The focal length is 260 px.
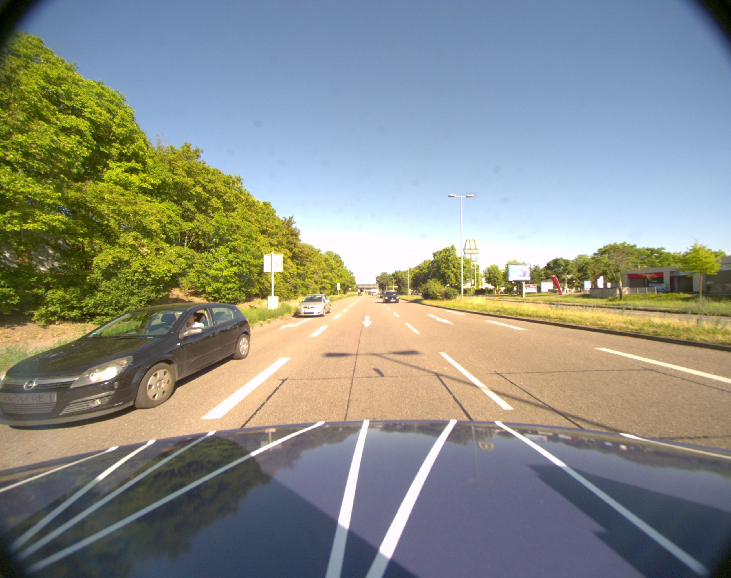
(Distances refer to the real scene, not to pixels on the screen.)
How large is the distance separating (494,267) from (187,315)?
7352 cm

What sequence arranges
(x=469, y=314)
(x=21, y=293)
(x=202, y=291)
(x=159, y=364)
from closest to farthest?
(x=159, y=364), (x=21, y=293), (x=469, y=314), (x=202, y=291)

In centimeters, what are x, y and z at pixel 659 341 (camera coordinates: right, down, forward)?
(779, 133, 684)

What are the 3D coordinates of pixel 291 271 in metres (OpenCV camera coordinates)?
(-8.77, -2.39, 29.66)

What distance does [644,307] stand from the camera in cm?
2049

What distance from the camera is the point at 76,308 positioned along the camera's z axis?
29.0 ft

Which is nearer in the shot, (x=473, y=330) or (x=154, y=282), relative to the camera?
(x=473, y=330)

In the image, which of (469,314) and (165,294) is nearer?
(165,294)

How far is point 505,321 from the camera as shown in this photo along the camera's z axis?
12.2m

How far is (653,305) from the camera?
2254 cm

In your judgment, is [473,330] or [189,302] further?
[189,302]

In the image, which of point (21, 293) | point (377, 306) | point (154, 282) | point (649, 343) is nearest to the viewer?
point (649, 343)

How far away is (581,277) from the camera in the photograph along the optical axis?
2096 inches

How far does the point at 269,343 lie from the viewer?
8.90 metres

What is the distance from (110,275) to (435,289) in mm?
25265

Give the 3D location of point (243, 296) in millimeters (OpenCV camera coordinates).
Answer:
(-10212, 412, 21170)

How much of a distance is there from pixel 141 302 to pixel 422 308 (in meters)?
17.8

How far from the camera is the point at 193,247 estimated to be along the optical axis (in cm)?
2147

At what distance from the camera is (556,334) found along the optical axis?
8.89 meters

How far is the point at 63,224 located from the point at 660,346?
16.2m

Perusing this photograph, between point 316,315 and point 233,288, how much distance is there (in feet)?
24.8

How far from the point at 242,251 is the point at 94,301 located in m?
10.2

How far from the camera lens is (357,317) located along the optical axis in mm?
16404
